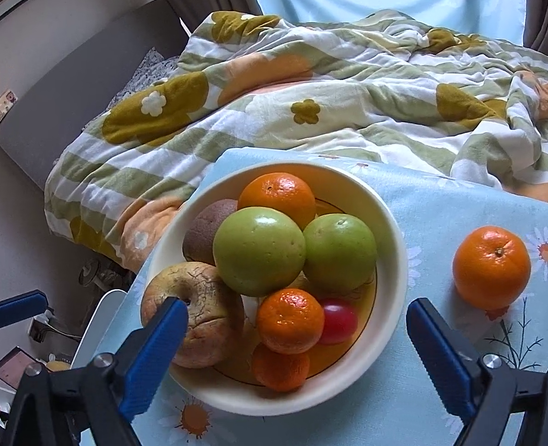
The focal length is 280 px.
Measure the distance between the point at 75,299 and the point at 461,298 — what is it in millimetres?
1319

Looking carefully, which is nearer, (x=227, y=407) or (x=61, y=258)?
(x=227, y=407)

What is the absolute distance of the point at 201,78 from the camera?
0.676 metres

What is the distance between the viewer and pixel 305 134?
59.4 cm

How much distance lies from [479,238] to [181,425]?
0.850 ft

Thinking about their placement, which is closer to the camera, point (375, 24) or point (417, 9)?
point (375, 24)

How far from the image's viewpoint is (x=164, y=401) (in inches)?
7.37

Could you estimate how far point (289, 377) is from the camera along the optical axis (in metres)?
0.146

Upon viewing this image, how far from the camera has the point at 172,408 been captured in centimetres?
18.2

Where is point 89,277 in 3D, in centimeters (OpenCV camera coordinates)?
(-76.4, 21.9, 95.8)

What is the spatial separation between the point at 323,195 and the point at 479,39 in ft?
3.286

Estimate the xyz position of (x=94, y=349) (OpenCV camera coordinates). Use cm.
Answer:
(-17.5, 11.9, 20.8)

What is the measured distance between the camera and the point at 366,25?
0.821 m

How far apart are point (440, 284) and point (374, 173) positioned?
0.404 feet

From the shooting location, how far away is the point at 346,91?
1.859ft

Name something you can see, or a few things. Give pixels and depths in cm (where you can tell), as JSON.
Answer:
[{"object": "bowl", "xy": [390, 228], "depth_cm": 17.6}, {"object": "desk", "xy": [491, 436]}, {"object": "mandarin", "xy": [290, 321], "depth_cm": 13.6}]

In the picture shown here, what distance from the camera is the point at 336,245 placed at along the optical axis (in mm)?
165

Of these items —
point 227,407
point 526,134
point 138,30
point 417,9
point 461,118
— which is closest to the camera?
point 227,407
